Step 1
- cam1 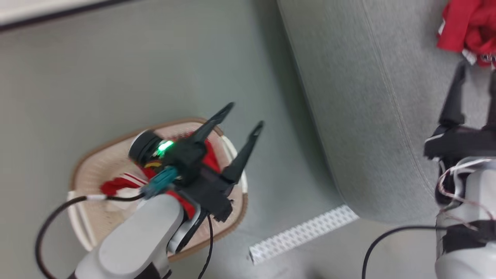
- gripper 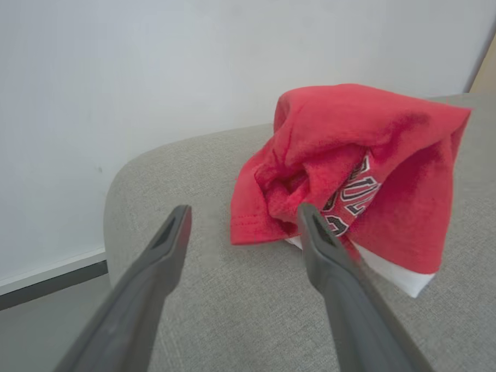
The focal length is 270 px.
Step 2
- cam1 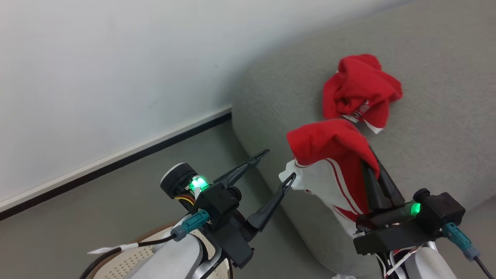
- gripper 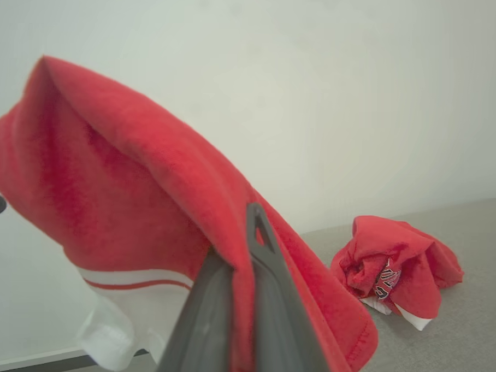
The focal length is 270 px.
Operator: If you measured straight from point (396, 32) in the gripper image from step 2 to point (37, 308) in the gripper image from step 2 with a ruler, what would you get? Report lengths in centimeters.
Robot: Estimated: 107.5 centimeters.
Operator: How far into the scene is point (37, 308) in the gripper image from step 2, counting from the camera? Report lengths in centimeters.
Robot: 62.3 centimeters or so.
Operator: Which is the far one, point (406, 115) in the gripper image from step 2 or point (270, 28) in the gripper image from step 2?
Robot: Point (406, 115) in the gripper image from step 2 is deeper.
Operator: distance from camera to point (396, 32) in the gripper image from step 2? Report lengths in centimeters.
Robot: Around 61.9 centimeters.
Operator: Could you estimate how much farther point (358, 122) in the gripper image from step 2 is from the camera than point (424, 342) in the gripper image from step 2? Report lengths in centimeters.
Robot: Point (358, 122) in the gripper image from step 2 is 39.7 centimeters farther back.
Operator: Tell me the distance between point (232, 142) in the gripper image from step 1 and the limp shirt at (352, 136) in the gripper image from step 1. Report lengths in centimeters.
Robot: Just about 21.6 centimeters.
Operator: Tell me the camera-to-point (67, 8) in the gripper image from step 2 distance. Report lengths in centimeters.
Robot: 50.6 centimeters.
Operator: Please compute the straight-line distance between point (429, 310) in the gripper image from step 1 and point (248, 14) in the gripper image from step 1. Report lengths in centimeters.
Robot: About 46.8 centimeters, straight-line.
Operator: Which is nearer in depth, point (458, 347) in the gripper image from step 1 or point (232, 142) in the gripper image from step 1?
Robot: Going with point (458, 347) in the gripper image from step 1.
